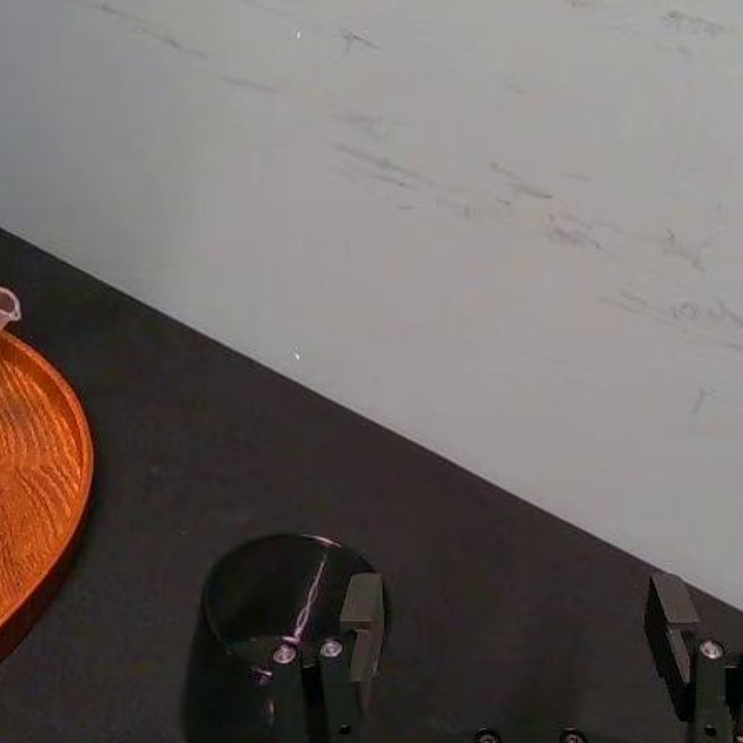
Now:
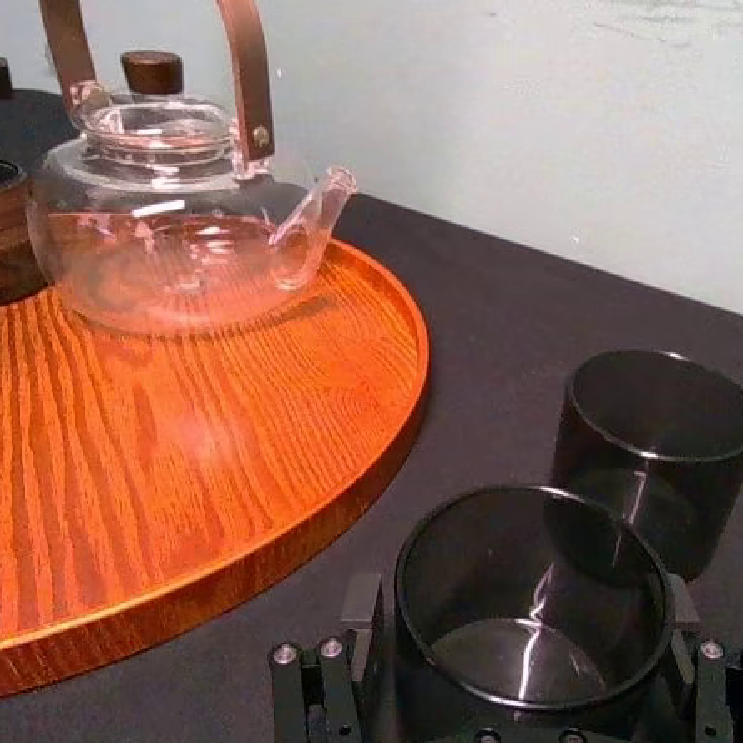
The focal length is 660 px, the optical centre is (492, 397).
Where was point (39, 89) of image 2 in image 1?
out of view
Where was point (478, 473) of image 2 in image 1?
[116, 645]
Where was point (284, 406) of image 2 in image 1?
out of view
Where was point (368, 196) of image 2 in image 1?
[78, 268]
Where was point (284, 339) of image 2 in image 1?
out of view
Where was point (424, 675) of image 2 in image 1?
out of view
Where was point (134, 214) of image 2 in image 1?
out of view
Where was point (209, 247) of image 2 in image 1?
out of view
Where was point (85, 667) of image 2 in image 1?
out of view
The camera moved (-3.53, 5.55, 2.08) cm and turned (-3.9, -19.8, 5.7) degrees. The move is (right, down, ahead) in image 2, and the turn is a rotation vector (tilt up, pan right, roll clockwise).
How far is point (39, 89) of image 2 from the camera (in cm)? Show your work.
Match in image 1: out of view, so can't triangulate
Depth ≈ 76.2 cm
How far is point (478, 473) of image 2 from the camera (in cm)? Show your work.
Match in image 1: (116, 645)
Lens distortion: small
Without the rotation = (116, 645) rotated by (3.9, 19.8, -5.7) degrees = (402, 591)
Parallax in y = 591 − 473 = 118 px
Pixels from centre = 591 − 397 = 194 px
Depth = (focal length × move down − pixels from centre × move ahead) ÷ parallax = (660 × 5.55 − 194 × 2.08) ÷ 118 = (3663 − 403.52) ÷ 118 = 3259.48 ÷ 118 = 27.6 cm
